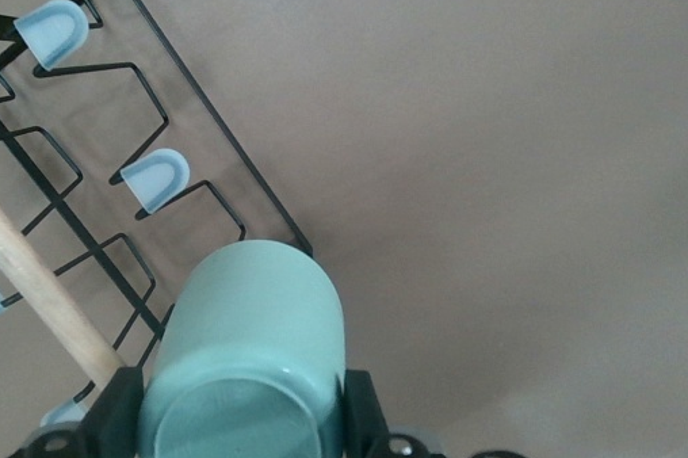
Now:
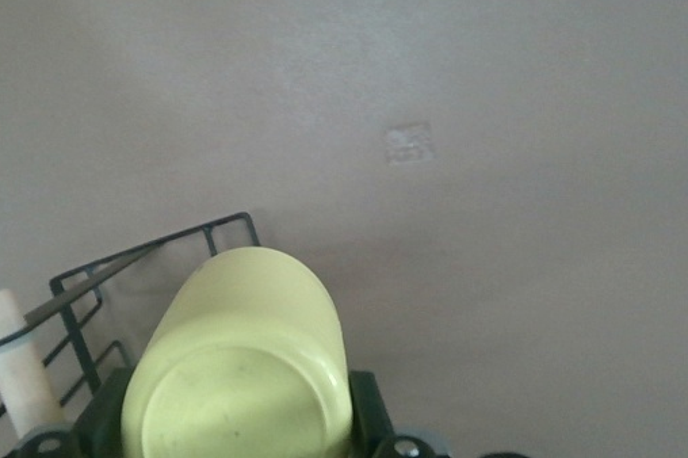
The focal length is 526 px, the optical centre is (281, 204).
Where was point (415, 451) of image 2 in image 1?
on the gripper
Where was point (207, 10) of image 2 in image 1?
out of view
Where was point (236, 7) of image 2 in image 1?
out of view
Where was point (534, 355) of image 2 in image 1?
[447, 47]
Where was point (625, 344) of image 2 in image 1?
[535, 16]
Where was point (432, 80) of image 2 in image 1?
out of view
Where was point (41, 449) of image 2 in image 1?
on the gripper
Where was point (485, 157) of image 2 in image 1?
out of view
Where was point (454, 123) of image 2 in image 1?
out of view
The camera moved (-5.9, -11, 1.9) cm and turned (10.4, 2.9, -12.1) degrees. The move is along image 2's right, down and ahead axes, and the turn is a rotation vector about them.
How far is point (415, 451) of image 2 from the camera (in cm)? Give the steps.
In image 1: it moves with the camera, so can't triangulate
Estimated depth ≈ 11.1 cm
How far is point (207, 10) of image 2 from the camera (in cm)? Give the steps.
In image 1: out of view, so can't triangulate
Estimated depth ≈ 31.7 cm
